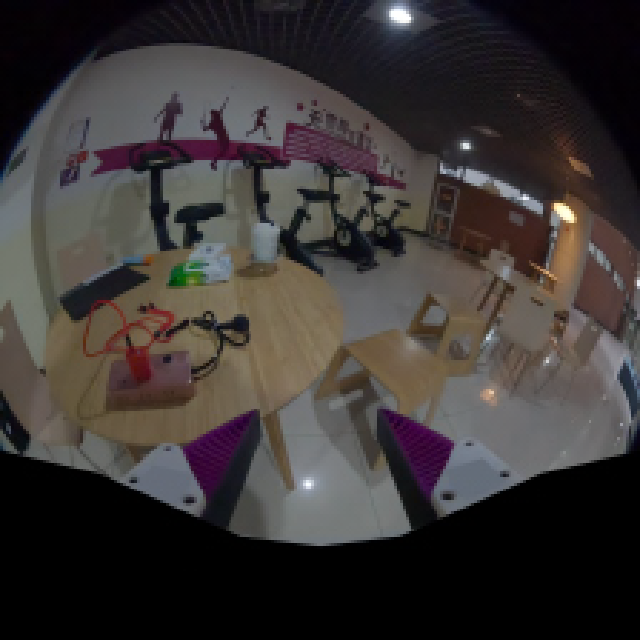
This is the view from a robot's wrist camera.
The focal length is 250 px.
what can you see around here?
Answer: there's a wooden table with cables and a few small items on it, some chairs, and a row of exercise bikes by the wall.
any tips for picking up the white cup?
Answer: grip it gently around the sides and keep it upright in case there's something in it.
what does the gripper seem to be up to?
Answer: probably tidying up a tabletop
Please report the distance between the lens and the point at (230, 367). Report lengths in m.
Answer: 0.42 metres
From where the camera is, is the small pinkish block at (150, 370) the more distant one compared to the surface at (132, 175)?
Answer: no
